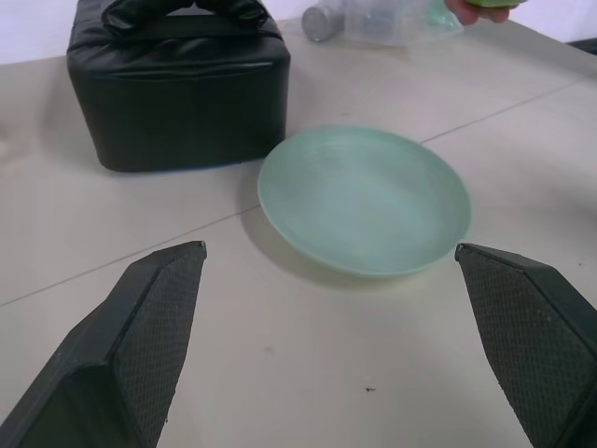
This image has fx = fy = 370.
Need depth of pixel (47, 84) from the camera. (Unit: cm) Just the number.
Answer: 46.2
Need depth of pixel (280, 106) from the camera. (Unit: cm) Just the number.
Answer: 36.1
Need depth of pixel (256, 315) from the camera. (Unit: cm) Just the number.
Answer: 26.5
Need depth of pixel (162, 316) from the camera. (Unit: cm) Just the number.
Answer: 7.4
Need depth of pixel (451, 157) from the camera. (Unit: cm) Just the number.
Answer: 40.9
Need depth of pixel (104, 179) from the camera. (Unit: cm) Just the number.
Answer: 35.5
